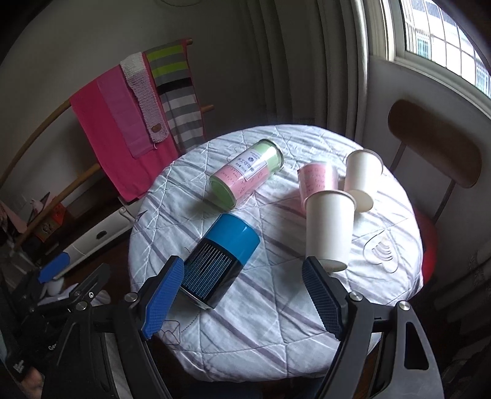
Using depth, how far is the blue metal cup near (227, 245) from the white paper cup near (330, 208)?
13 centimeters.

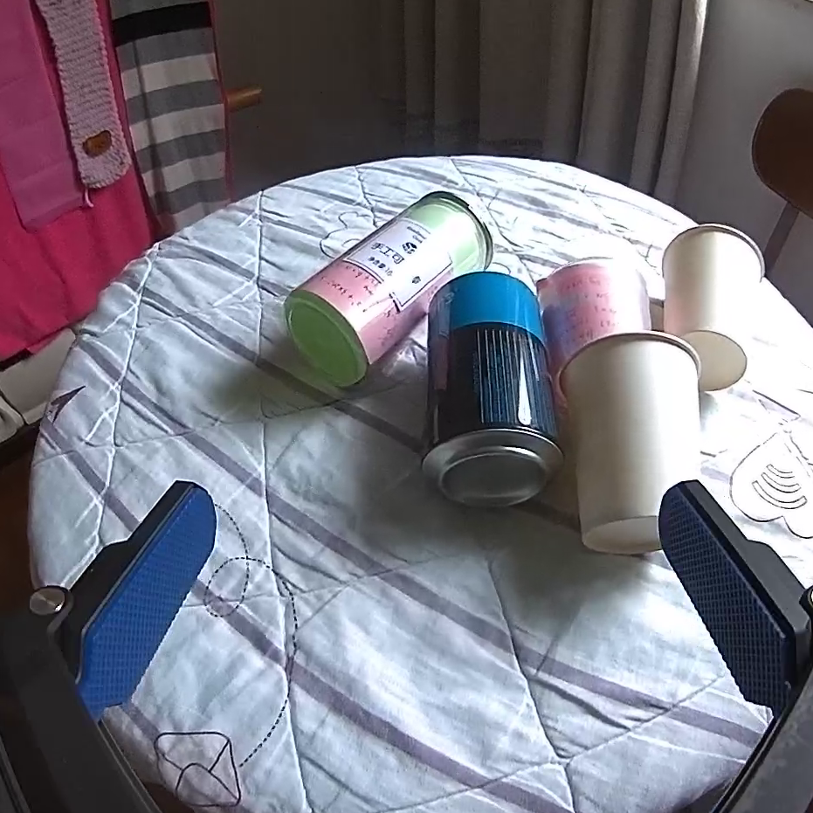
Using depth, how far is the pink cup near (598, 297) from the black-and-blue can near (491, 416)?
10 centimeters.

